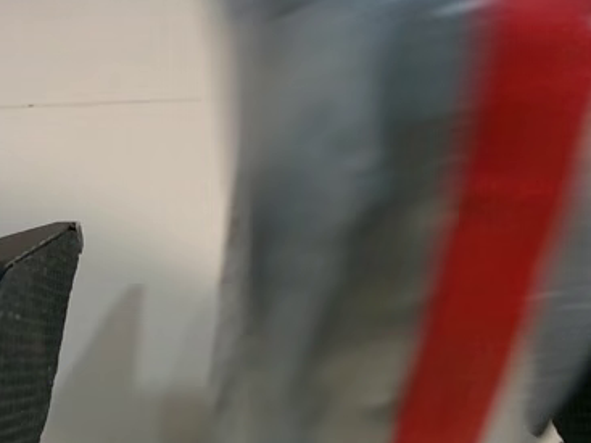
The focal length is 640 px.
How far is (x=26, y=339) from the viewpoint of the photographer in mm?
75

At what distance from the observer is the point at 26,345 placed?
0.245 ft

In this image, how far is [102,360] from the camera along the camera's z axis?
122 millimetres

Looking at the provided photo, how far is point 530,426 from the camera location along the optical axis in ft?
0.233
